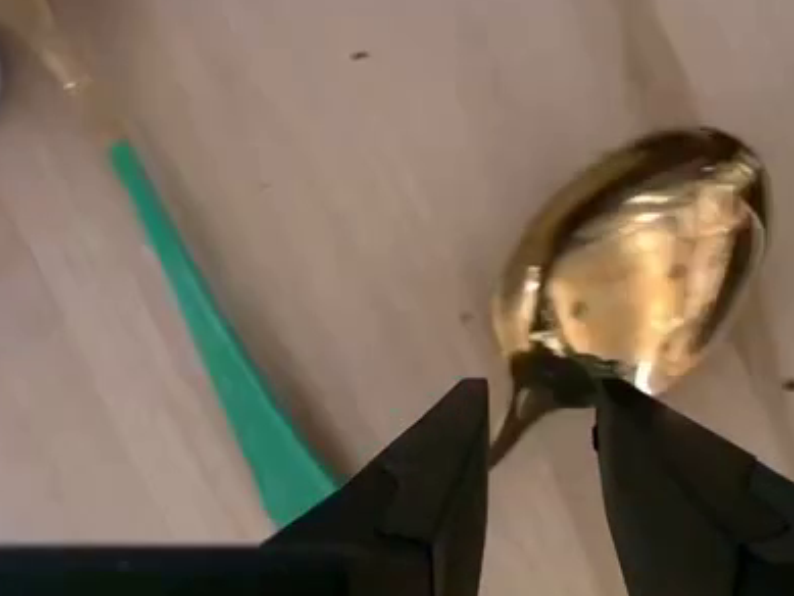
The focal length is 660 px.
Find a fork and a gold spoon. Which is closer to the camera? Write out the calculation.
Fork: pixel (199, 315), depth ≈ 14.5 cm
Gold spoon: pixel (637, 270), depth ≈ 11.6 cm
Depths: 11.6 < 14.5
Closer to the camera: gold spoon
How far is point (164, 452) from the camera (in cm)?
15.6
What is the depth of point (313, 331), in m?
0.146
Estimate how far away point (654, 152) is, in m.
0.116
